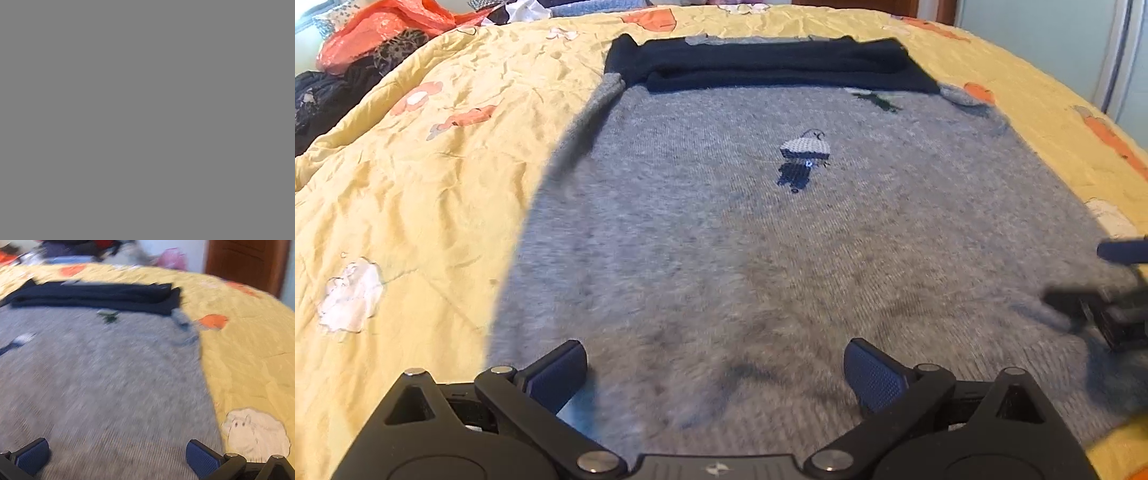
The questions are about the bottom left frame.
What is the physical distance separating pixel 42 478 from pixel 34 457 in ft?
0.08

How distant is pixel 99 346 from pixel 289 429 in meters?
0.23

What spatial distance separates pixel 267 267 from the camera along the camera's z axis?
2.07m

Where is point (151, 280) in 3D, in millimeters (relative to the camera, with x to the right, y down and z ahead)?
(16, -225, 572)

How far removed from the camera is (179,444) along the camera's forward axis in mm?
148

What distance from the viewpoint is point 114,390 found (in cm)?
18.8

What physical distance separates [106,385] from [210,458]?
0.395 ft

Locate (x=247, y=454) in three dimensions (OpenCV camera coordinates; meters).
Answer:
(0.084, 0.072, 0.146)

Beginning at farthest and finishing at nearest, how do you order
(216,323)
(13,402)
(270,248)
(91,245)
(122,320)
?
1. (270,248)
2. (91,245)
3. (216,323)
4. (122,320)
5. (13,402)

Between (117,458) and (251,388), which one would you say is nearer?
(117,458)

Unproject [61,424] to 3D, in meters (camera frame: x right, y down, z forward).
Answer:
(-0.065, 0.048, 0.147)

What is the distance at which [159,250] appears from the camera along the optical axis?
7.200ft

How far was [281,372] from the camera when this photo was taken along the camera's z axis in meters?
0.26

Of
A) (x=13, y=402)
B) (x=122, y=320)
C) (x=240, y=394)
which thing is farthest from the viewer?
(x=122, y=320)

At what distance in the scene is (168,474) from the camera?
0.412 feet

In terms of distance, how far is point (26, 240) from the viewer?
214.7cm

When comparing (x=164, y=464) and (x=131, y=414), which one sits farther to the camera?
(x=131, y=414)

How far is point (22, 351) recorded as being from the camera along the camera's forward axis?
227mm

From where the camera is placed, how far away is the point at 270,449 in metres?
0.15

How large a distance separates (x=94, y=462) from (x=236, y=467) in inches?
3.62

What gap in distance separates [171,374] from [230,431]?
8.3 centimetres

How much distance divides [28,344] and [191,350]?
0.672 feet

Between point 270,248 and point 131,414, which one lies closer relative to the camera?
point 131,414
